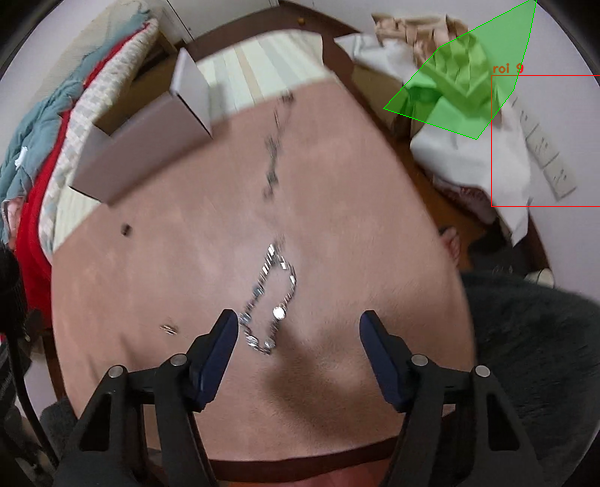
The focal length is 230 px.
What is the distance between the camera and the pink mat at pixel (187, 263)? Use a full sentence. In this image, the depth of the pink mat at pixel (187, 263) is roughly 0.179 m.
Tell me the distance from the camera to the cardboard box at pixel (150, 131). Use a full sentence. The cardboard box at pixel (150, 131) sits 0.164 m from the camera.
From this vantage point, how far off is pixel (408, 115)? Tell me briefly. Measured from the camera, pixel (408, 115) is 0.502 m away.
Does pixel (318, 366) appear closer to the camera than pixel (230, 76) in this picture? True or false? true
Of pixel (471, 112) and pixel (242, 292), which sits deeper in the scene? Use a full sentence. Of pixel (471, 112) and pixel (242, 292), the more remote from the camera is pixel (471, 112).
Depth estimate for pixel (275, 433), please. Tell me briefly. The camera's distance to pixel (275, 433) comes out to 0.136 m.
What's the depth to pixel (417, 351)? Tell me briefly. In camera coordinates, pixel (417, 351) has a depth of 0.132 m.
